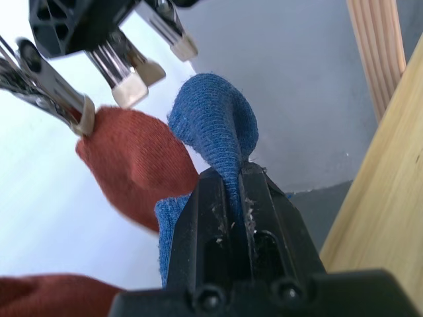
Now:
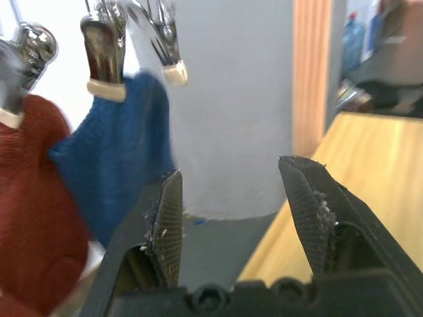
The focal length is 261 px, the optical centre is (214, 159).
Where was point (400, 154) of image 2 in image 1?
out of view
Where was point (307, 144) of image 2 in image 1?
[385, 82]
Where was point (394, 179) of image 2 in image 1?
out of view
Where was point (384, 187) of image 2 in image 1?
out of view
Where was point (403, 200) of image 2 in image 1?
out of view
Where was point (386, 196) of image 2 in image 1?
out of view
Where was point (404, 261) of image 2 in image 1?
on the gripper
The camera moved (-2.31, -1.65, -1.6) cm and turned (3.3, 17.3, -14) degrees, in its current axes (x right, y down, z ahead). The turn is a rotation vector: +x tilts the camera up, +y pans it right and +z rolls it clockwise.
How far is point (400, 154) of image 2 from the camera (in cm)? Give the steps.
In image 1: out of view, so can't triangulate
Depth ≈ 36.6 cm
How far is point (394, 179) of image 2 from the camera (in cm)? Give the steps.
In image 1: out of view, so can't triangulate
Depth ≈ 33.0 cm
